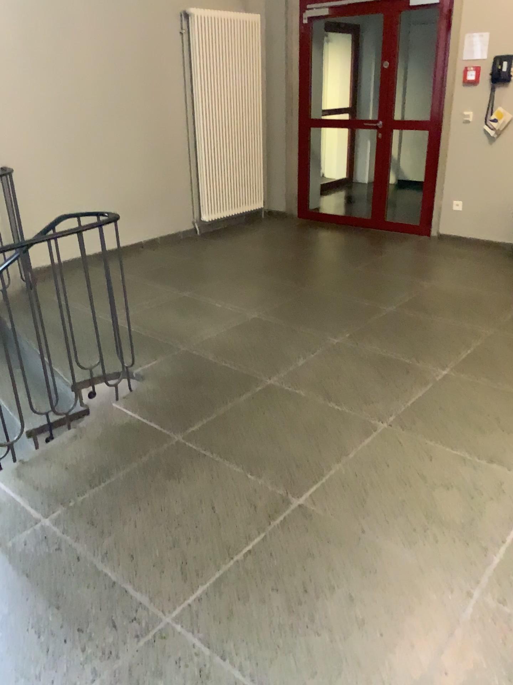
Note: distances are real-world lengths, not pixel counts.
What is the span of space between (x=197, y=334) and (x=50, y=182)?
7.17 ft

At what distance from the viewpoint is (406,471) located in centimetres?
235

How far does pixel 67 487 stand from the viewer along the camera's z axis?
7.57 feet

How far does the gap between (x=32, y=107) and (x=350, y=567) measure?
4257 mm

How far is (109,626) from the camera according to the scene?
1.71m

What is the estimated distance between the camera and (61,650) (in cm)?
164

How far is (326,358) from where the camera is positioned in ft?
10.8

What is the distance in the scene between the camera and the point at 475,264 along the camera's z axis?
4.95 m

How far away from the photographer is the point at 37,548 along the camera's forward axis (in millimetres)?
2008

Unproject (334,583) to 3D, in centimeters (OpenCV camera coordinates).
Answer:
(25, 80, 183)

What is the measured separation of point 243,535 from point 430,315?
2364 millimetres

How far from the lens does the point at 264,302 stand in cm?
417

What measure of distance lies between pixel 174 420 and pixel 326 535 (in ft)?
3.32

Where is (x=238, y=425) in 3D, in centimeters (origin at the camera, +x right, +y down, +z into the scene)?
(-8, 43, 270)

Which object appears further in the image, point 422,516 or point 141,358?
point 141,358

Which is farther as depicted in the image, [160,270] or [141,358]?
[160,270]

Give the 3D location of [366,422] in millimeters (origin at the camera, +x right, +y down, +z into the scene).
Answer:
(521, 413, 2682)

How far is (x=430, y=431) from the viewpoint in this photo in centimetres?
261

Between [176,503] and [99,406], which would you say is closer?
[176,503]

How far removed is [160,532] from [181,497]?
0.20 m

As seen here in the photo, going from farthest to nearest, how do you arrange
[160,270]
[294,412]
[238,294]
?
[160,270]
[238,294]
[294,412]

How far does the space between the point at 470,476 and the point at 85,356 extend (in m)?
2.17

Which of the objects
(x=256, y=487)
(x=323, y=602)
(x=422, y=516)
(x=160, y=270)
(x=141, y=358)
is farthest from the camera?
(x=160, y=270)
